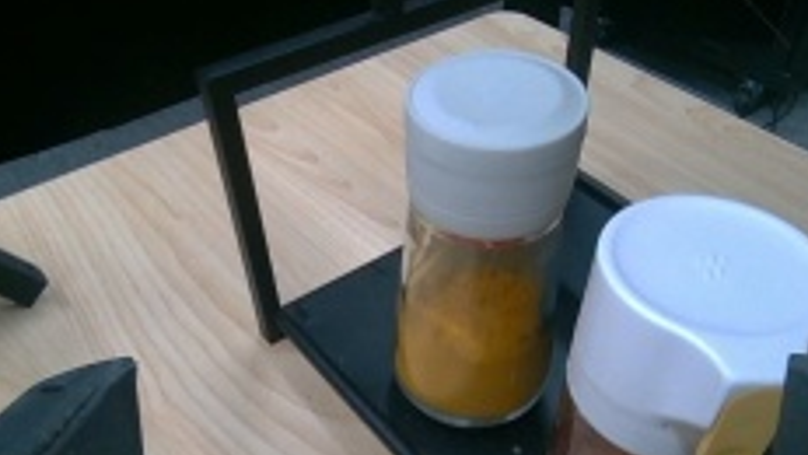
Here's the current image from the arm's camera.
Of the two sideways gaps around the white lid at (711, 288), is the gap to the left border the larger one?
A: no
B: yes
B
If a person has spotted the white lid, is looking rightward in the picture the right advice for finding the white-lidded jar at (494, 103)?
A: no
B: yes
A
